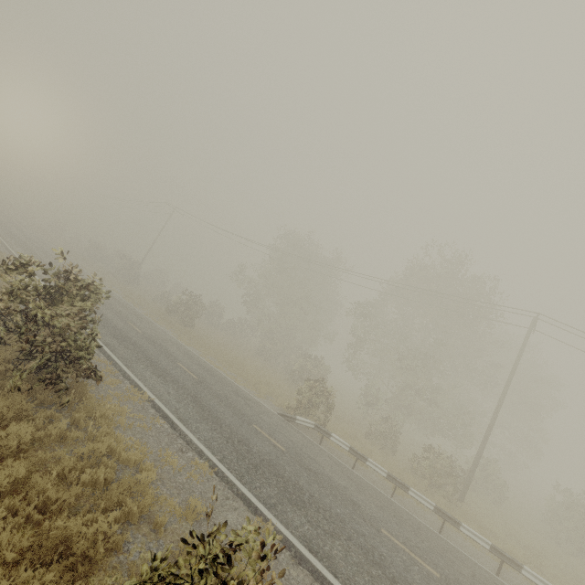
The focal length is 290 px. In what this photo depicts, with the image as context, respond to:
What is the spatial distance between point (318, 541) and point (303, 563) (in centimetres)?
87

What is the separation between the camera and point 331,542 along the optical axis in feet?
25.0

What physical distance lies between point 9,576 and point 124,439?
4147 millimetres

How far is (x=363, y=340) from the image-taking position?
28.0 m

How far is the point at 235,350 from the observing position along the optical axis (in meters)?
28.9

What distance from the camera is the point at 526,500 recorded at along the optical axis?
27312 millimetres

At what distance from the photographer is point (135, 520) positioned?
5.64m

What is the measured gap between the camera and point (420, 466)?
1673 centimetres

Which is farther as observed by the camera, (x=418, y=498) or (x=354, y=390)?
(x=354, y=390)

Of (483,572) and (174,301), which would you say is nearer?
(483,572)

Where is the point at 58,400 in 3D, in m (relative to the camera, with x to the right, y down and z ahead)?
(-6.25, 2.89, 7.79)

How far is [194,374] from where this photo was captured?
15.2 metres

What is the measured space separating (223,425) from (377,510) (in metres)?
6.34

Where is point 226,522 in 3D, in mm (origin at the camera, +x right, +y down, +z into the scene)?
(-839, 2912, 3705)

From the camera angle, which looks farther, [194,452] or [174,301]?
[174,301]

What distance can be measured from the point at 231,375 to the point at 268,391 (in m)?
2.76

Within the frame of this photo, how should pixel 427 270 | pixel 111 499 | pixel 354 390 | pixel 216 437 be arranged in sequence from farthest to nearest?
1. pixel 354 390
2. pixel 427 270
3. pixel 216 437
4. pixel 111 499

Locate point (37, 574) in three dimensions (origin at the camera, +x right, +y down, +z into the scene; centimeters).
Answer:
(-329, 364, 377)

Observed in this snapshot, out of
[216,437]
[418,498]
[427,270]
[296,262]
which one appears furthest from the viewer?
[296,262]

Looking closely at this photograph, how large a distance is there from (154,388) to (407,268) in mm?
22883

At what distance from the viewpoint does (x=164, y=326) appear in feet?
80.9
